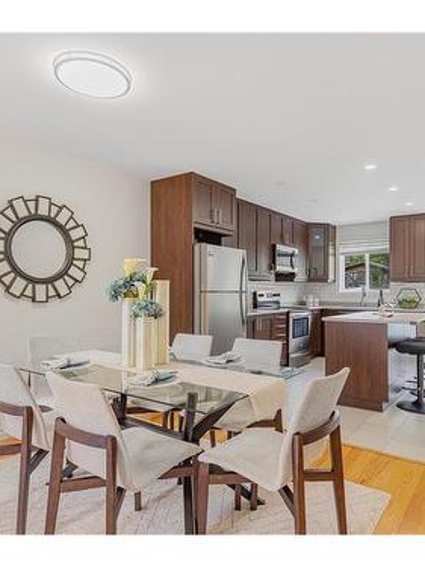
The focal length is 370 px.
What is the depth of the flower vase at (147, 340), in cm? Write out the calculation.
Edge pixels: (145, 317), (145, 371)
Actual size ~ 32.0 cm
Size in the image = 371 - 317 = 54 px
Distance = focal length * actual size / size in the image = 370 * 32.0 / 54 = 219.3 cm
